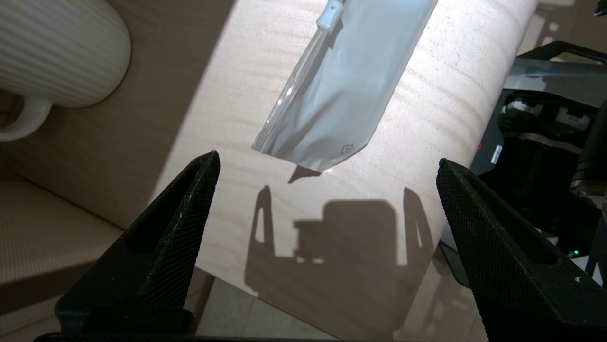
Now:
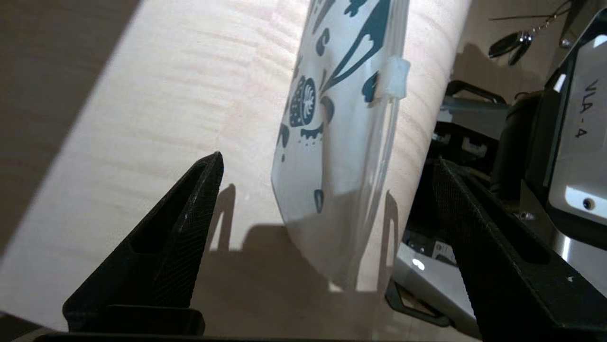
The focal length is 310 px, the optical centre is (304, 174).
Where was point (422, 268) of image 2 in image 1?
hidden
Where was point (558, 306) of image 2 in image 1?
on the gripper
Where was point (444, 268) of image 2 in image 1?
hidden
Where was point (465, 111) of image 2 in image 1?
[564, 77]
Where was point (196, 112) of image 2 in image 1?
[274, 101]
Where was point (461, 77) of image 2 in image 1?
[565, 37]
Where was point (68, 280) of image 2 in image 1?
hidden
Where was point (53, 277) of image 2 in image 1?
hidden
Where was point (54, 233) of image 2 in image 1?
hidden
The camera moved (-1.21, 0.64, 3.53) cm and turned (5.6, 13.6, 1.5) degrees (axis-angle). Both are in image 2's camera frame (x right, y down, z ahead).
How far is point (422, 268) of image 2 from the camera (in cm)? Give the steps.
In image 1: hidden, so can't triangulate
Depth ≈ 67.5 cm
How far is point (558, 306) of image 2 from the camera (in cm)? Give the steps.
In image 1: it moves with the camera, so can't triangulate
Depth ≈ 6.3 cm
